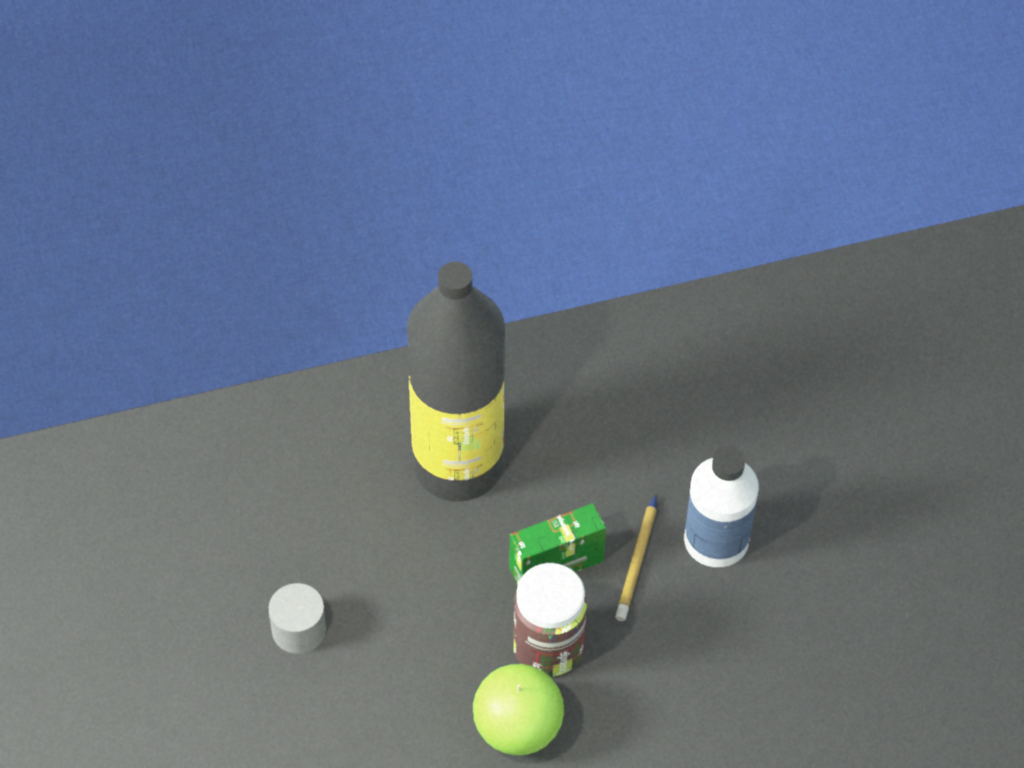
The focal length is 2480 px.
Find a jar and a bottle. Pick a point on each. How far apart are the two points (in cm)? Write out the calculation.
Jar: at (550, 619), depth: about 221.0 cm
Bottle: at (456, 387), depth: about 223.6 cm
Gap across the image: about 22.3 cm
Depth gap = 223.6 - 221.0 = 2.6 cm
Distance = sqrt(gap across the image^2 + depth gap^2) = sqrt(22.3^2 + 2.6^2) = 22.5 cm
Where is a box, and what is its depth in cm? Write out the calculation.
Pixel: (559, 542)
Edge pixels: (509, 565), (605, 529)
Size in pixels = sqrt((605 - 509)^2 + (565 - 529)^2) = 103 px
Actual size: about 9.6 cm
Depth = focal length * actual size / size in pixels = 2480 * 9.6 / 103 = 231.1 cm
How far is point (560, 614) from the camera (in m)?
2.21
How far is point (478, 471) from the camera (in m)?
2.37
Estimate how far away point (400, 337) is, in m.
3.39
